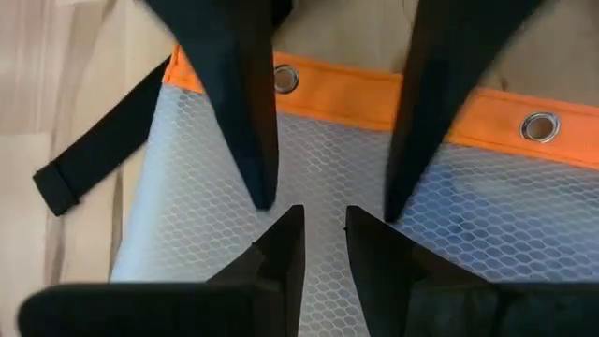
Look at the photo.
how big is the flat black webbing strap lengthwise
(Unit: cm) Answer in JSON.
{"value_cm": 8.0}

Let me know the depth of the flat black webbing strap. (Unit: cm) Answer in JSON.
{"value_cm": 15.9}

